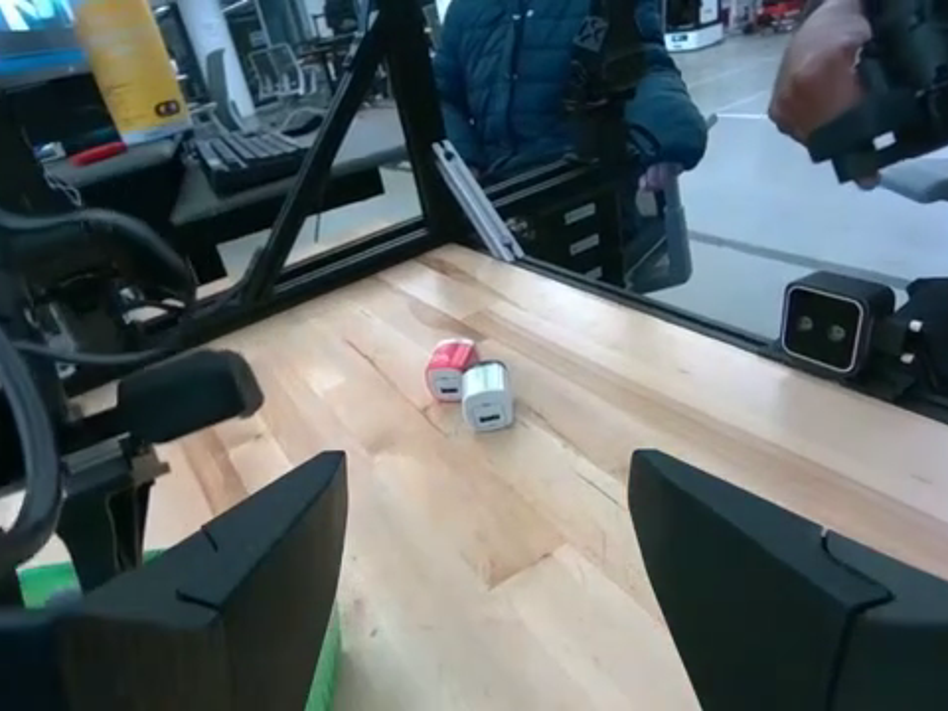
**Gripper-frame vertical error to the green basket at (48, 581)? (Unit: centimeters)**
12.5 cm down

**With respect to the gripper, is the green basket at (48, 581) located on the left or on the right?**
left

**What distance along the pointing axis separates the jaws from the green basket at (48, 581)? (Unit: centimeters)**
12.5 cm

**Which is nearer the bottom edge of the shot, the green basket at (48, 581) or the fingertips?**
the green basket at (48, 581)

